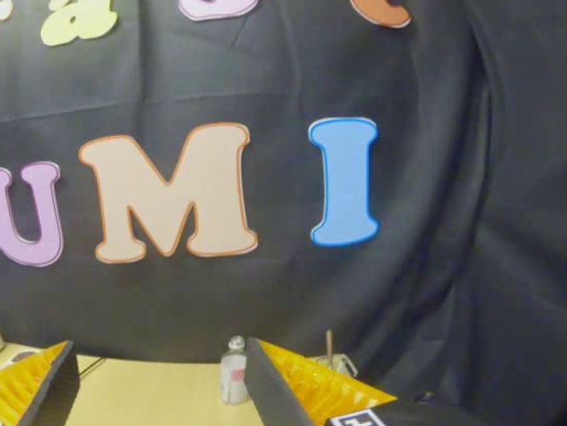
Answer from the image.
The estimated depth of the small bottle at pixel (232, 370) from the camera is 581 mm.
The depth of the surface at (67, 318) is 667 mm.
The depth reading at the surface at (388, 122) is 709 mm.
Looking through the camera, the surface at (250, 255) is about 713 mm away.
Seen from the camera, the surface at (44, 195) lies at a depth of 600 mm.
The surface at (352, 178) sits 711 mm from the camera.
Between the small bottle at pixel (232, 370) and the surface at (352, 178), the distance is 510 mm.
